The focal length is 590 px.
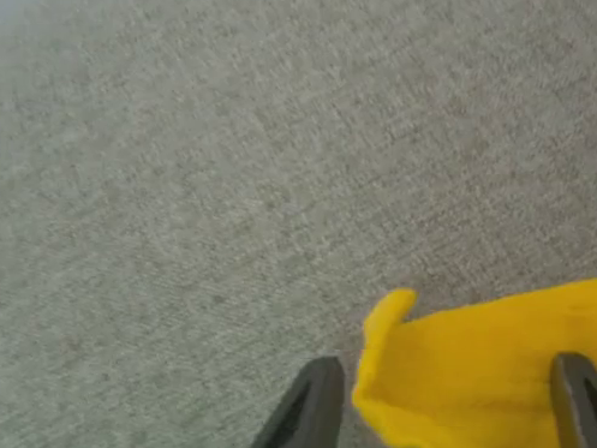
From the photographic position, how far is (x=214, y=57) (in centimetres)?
15.9

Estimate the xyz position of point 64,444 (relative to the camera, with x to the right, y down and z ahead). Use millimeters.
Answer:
(-47, 45, 135)

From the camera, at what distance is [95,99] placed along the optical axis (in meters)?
0.168

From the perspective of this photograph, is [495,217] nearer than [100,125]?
Yes

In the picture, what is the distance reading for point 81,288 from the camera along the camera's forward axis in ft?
0.485

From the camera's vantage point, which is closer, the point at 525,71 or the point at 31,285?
the point at 525,71

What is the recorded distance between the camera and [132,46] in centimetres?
17.1

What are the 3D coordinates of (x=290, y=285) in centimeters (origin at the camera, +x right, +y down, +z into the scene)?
(-0.2, 1.3, 12.9)

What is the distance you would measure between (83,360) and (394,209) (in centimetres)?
7.3

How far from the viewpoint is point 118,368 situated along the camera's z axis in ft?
0.448

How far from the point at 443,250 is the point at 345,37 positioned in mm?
58

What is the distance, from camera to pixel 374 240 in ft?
0.417

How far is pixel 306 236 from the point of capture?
0.433 ft

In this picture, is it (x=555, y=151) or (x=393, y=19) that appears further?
(x=393, y=19)

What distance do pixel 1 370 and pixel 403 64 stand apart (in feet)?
0.362

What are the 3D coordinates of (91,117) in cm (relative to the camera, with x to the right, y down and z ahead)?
(-4.8, -2.5, 16.6)

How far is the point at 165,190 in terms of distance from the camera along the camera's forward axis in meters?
0.149

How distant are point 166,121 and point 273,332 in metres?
0.060

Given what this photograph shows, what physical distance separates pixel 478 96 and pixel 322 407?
0.254 ft

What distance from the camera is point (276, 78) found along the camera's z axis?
15.0 cm

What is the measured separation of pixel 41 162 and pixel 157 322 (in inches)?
2.17
